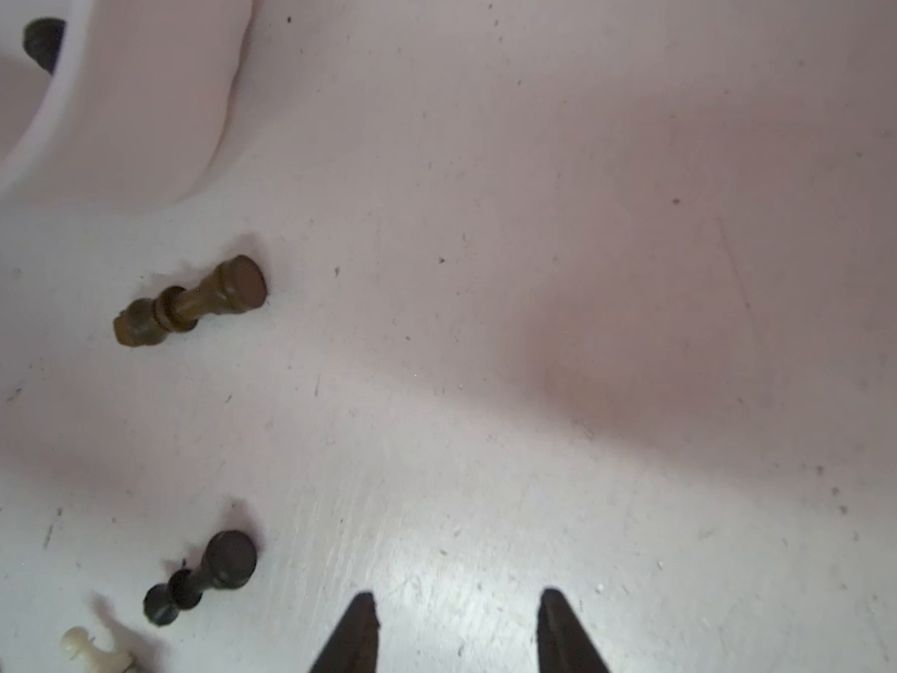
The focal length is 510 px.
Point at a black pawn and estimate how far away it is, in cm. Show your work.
Position in the image: (227, 564)
Endpoints: (152, 623), (251, 541)
Size in the image = √((251 − 152)² + (623 − 541)²) = 129 px
True size ≈ 4.5 cm
Distance = focal length × true size ÷ size in the image = 510 × 4.5 ÷ 129 = 17.8 cm
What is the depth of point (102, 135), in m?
0.133
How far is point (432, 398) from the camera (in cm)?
16.5
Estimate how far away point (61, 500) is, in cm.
19.9
